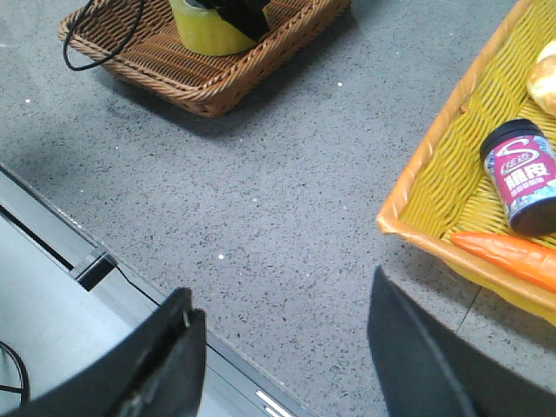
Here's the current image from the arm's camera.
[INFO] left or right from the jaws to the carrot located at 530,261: right
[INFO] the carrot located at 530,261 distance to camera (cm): 28.3
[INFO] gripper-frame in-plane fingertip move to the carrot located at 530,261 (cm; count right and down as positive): 16.3, 6.7
